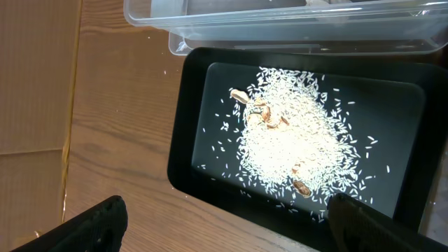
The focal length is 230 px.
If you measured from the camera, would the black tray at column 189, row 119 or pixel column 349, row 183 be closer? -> pixel column 349, row 183
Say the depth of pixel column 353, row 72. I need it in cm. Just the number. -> 23.5
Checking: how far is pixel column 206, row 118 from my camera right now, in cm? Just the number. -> 32.3
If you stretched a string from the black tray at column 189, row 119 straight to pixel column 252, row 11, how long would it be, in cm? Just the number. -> 16.6
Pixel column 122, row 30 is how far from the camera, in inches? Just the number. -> 15.8
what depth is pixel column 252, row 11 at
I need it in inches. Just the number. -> 7.9
